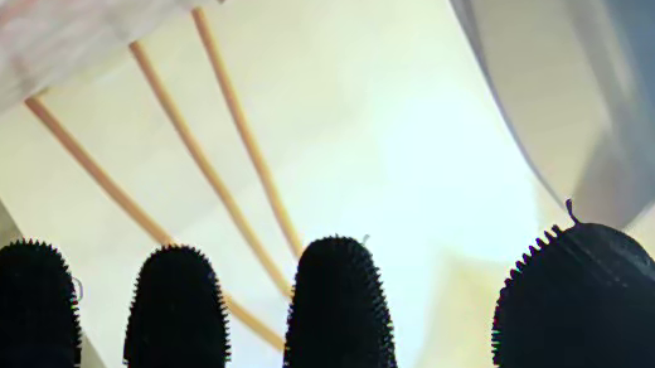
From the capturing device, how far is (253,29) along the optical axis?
617 millimetres

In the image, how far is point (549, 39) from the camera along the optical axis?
78.2 cm

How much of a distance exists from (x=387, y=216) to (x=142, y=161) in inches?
8.93

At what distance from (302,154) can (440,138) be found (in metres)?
0.15

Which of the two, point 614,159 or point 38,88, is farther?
point 614,159

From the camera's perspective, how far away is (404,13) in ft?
2.28

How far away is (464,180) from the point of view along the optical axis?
70.3 centimetres

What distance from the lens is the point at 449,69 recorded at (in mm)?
715

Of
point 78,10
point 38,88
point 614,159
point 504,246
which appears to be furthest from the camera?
point 614,159

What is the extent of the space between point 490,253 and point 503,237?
0.078ft

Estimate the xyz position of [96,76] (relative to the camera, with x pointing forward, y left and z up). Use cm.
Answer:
(53.8, 18.3, 8.6)

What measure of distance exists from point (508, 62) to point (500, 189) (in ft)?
0.41

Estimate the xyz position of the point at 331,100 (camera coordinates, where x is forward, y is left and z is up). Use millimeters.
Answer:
(644, 0, 72)

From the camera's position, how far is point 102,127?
536 millimetres

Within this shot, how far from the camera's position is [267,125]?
1.994ft

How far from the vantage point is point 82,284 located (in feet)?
1.64

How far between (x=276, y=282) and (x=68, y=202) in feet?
0.60

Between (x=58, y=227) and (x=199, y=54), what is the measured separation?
189 mm

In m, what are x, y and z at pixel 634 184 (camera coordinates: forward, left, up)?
(0.822, -0.313, -0.007)

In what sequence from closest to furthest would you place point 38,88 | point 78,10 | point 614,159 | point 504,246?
point 78,10, point 38,88, point 504,246, point 614,159

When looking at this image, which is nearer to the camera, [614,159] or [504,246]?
[504,246]

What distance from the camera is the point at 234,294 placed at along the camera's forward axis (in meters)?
0.56
